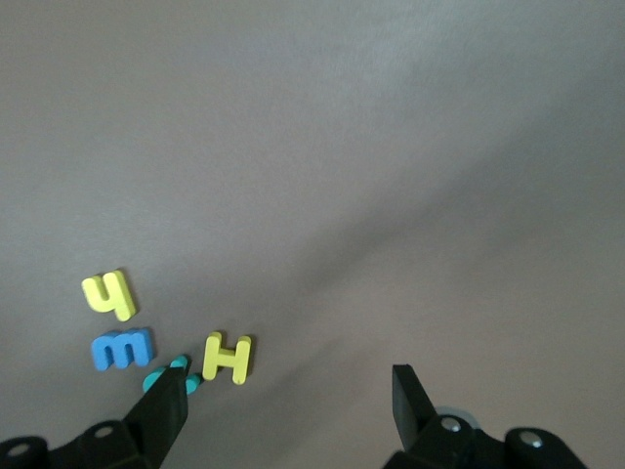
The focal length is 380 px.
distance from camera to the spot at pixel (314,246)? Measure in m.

0.249 m

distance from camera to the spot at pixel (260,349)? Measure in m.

0.260 m

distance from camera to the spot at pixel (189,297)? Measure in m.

0.253 m

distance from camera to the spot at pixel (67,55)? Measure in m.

0.227 m

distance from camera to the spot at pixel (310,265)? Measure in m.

0.251 m

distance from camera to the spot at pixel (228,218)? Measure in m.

0.245 m

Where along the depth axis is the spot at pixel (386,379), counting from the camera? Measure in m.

0.266 m

